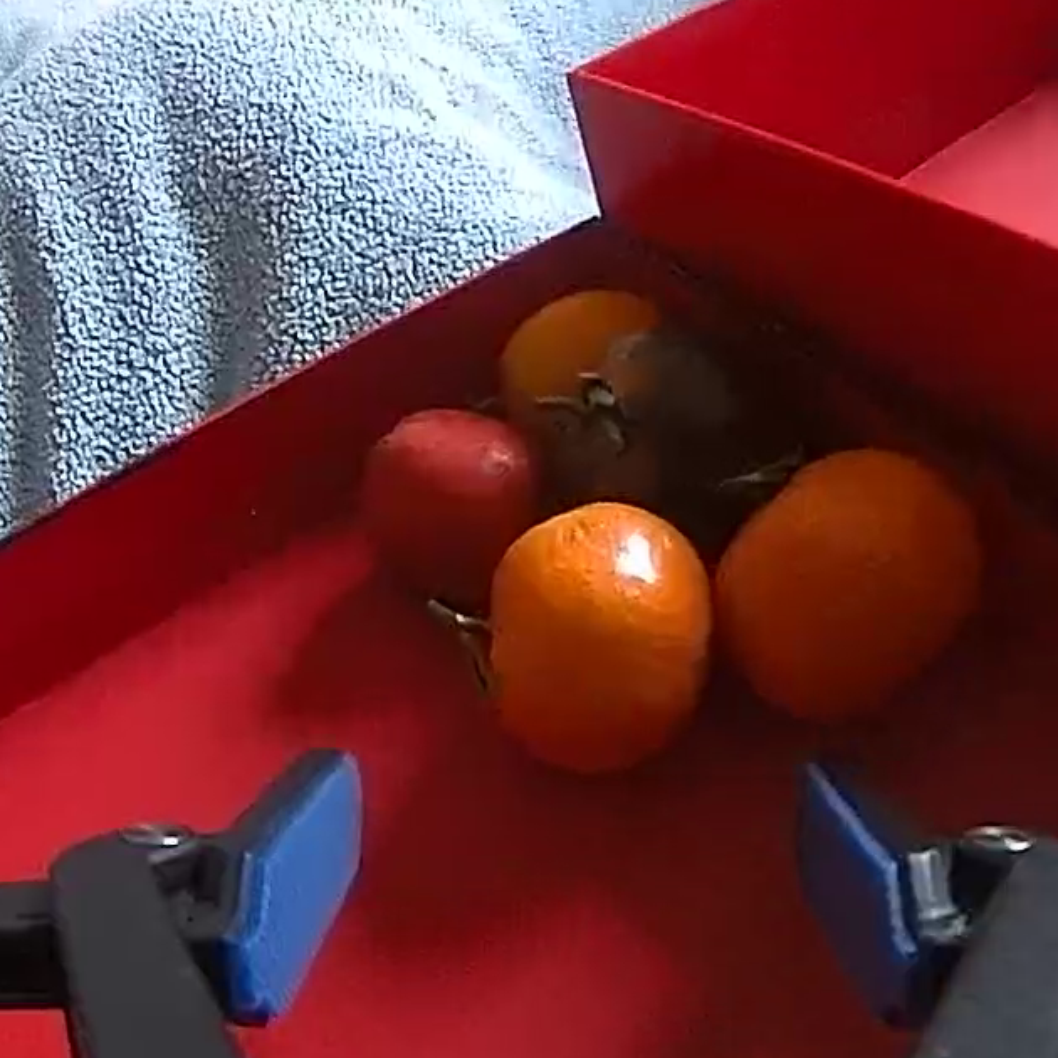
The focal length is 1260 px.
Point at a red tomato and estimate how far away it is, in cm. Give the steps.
Pixel: (449, 494)
Endpoints: (401, 579), (493, 417)
Apparent size = sqrt((493 - 401)**2 + (579 - 417)**2) = 186 px
Actual size ~ 3.1 cm
Distance = focal length * actual size / apparent size = 1260 * 3.1 / 186 = 21.0 cm
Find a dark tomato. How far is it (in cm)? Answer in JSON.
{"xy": [659, 419], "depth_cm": 19.5}
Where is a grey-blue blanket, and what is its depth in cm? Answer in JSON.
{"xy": [109, 138], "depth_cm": 28.0}
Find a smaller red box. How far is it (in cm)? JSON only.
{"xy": [916, 104], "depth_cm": 28.7}
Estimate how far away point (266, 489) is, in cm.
22.8
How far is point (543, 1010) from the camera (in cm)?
16.3
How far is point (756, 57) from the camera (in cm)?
25.1
